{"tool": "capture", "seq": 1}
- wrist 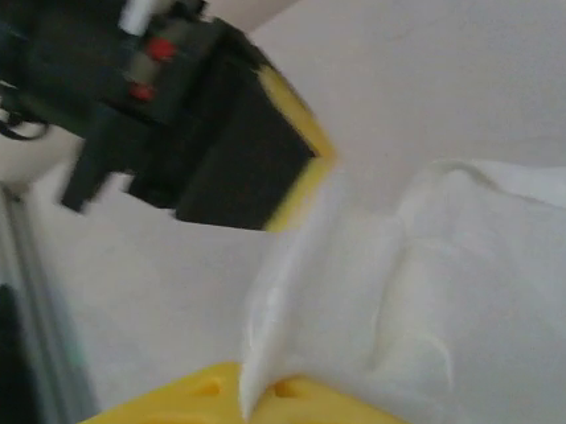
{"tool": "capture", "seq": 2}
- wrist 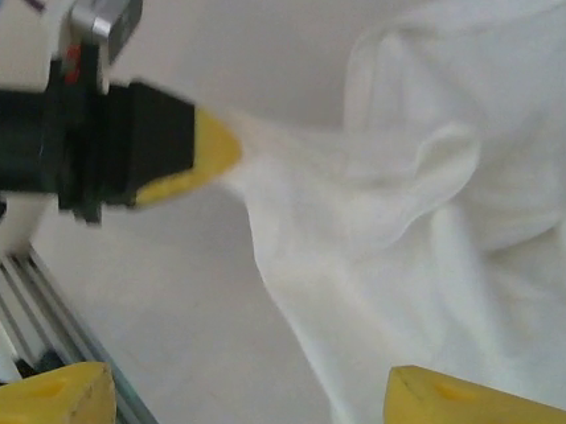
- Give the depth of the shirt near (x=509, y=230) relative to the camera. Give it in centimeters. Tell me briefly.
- That's 27.9 centimeters.
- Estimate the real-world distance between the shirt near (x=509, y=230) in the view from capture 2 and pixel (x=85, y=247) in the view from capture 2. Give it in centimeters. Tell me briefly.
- 42.8 centimeters
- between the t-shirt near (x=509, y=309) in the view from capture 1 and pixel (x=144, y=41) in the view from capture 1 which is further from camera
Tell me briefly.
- The t-shirt near (x=509, y=309) in the view from capture 1, it's more distant.
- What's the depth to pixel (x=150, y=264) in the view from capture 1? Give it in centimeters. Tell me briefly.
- Pixel (x=150, y=264) in the view from capture 1 sits about 47.7 centimeters away.
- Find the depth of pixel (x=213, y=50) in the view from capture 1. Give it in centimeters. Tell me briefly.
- 17.1 centimeters, roughly.
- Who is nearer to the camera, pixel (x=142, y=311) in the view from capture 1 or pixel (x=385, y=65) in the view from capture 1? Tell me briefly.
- It looks like pixel (x=142, y=311) in the view from capture 1 is nearer.
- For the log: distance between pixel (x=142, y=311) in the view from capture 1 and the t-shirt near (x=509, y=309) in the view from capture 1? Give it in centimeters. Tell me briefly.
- It comes to 28.6 centimeters.
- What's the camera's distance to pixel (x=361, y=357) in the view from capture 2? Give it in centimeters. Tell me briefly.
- Maybe 29.2 centimeters.
